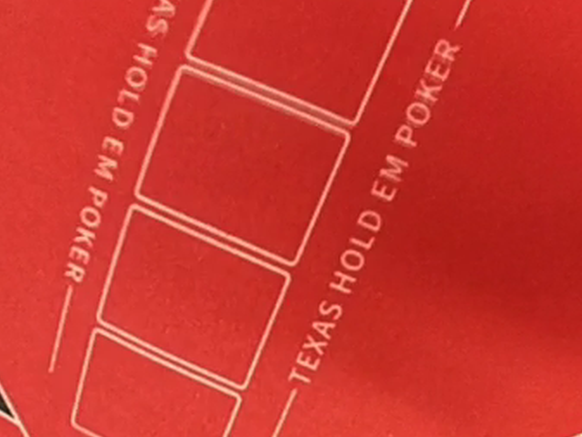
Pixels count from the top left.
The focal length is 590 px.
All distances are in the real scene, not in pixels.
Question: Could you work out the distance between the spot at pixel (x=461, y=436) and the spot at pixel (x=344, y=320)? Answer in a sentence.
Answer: distance from the spot at pixel (x=461, y=436) to the spot at pixel (x=344, y=320) is roughly 46 millimetres

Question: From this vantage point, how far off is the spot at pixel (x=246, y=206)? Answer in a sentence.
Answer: In this image, the depth of the spot at pixel (x=246, y=206) is roughly 144 millimetres.

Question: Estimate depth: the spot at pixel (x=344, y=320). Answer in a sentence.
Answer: The distance from the camera to the spot at pixel (x=344, y=320) is 145 millimetres.

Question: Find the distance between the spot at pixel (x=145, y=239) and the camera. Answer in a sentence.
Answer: Looking through the camera, the spot at pixel (x=145, y=239) is about 149 millimetres away.

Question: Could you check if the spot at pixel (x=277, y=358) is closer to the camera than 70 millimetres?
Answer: Nope

